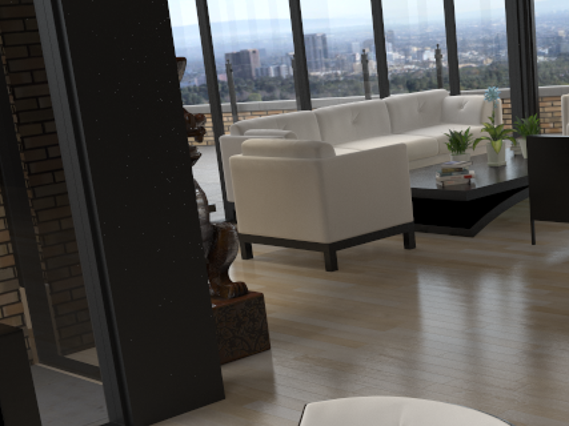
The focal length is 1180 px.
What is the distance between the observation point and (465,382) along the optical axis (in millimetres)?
5261

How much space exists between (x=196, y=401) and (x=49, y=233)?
1001 millimetres

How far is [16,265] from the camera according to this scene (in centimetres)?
490

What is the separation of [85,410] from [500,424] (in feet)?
8.92

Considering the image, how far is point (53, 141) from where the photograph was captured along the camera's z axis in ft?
16.4

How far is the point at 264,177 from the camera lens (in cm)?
830

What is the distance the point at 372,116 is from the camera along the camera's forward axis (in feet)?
35.9

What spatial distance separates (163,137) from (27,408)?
152 cm

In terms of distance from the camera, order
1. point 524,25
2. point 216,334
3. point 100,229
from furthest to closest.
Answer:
point 524,25 > point 216,334 > point 100,229

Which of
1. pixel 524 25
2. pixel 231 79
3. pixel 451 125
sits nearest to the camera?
pixel 231 79

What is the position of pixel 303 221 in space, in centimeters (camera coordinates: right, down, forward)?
(13, 6, 806)

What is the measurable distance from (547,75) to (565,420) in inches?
337

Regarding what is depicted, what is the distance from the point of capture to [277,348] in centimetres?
621

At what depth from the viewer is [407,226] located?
836 centimetres

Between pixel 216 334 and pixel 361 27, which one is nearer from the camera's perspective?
pixel 216 334

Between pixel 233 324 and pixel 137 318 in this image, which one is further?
pixel 233 324

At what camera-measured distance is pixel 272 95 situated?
1071cm

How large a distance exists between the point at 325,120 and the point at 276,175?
99.4 inches

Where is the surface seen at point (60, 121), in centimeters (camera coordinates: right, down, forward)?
(-89, -35, 500)

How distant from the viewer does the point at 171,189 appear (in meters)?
5.22

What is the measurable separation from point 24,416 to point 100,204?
119 centimetres

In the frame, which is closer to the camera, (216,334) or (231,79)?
(216,334)

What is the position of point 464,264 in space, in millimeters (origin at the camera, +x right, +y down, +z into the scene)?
(1181, 329, 7731)
